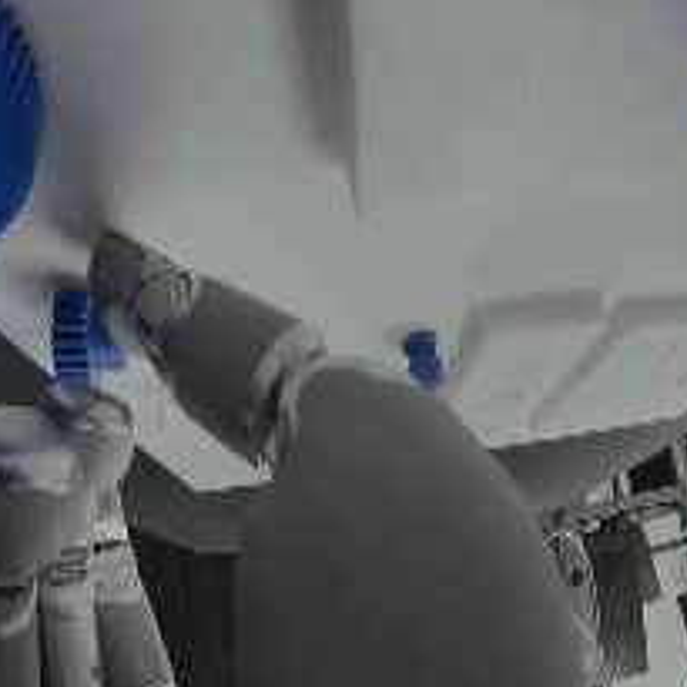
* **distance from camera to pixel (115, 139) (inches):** 3.2
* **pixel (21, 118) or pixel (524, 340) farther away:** pixel (524, 340)
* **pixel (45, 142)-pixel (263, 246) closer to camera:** pixel (45, 142)
